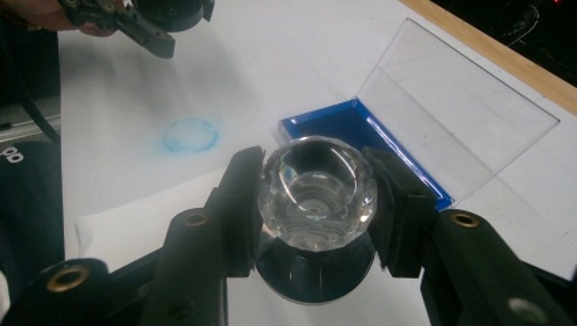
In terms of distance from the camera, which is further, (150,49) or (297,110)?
(297,110)

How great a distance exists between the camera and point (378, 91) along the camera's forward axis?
32.9cm

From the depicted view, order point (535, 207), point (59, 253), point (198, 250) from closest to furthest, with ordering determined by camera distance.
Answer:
1. point (198, 250)
2. point (59, 253)
3. point (535, 207)

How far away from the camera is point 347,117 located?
0.280 meters

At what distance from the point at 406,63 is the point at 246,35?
0.704 ft

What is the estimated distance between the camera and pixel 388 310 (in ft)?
0.617

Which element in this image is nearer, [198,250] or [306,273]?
[198,250]

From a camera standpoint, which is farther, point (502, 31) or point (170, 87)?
point (502, 31)

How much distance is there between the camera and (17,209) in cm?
24.7

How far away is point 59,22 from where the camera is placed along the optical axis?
0.260 m

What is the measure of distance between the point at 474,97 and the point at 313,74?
0.173 metres

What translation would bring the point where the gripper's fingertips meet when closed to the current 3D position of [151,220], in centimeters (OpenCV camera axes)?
(-10.9, 3.6, 10.4)

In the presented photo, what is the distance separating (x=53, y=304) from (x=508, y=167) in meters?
0.332

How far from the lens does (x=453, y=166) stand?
26.9 centimetres

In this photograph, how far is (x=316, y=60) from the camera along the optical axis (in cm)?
36.2

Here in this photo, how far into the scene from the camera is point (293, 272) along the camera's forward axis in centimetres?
9.0

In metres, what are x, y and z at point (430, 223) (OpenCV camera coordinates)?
(0.036, 0.015, 0.075)

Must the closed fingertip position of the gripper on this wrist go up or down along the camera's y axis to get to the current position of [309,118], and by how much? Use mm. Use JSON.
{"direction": "up", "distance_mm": 47}

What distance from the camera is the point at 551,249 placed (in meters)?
0.223

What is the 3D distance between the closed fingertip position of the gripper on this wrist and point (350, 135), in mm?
163

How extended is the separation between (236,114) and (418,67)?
173mm

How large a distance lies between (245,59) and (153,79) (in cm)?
10.7

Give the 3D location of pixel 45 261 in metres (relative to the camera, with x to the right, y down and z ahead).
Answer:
(-0.181, 0.074, 0.219)

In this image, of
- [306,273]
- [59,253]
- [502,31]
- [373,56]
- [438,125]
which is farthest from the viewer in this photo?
[502,31]

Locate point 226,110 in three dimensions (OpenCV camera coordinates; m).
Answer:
(-0.061, -0.052, 0.296)

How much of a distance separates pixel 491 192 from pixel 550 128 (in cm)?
8.7

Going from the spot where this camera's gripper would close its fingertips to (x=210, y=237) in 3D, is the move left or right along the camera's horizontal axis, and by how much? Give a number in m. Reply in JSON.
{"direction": "left", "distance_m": 0.026}
